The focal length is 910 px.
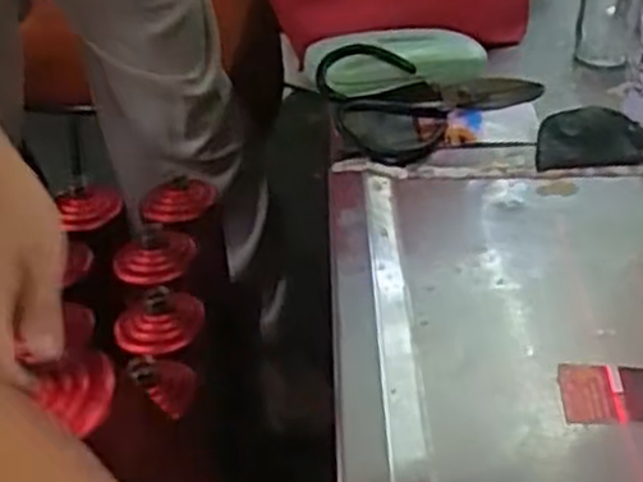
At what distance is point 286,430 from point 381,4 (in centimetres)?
70.8

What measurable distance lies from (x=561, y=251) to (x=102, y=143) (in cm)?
86.8

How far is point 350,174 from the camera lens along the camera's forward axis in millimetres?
630

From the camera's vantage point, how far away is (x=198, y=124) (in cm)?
117.7

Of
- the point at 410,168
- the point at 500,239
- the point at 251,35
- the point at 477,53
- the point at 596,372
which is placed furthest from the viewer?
the point at 251,35

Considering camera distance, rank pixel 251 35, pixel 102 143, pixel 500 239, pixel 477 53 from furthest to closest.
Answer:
pixel 251 35 > pixel 102 143 > pixel 477 53 > pixel 500 239

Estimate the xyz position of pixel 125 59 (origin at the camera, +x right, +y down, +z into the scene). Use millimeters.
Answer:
(-233, -221, 1142)

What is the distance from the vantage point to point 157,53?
1146 mm

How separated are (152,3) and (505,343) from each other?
0.749m

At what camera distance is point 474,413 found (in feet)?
1.486

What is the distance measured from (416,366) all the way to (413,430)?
46 millimetres

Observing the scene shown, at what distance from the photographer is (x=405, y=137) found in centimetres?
67.6

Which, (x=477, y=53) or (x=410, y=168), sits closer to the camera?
(x=410, y=168)

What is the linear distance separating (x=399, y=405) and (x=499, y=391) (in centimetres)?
5.3

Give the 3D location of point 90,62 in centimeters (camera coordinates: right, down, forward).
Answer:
(-28.4, -22.4, 118.4)

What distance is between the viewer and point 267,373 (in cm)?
131.8

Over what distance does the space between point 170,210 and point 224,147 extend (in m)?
0.221

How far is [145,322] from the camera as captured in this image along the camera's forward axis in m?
0.840

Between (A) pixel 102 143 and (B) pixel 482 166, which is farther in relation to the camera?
(A) pixel 102 143

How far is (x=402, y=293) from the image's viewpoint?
522 mm

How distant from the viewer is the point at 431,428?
44.8 centimetres

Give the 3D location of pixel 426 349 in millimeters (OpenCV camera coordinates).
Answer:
(57, 59, 492)

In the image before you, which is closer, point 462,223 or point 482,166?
point 462,223
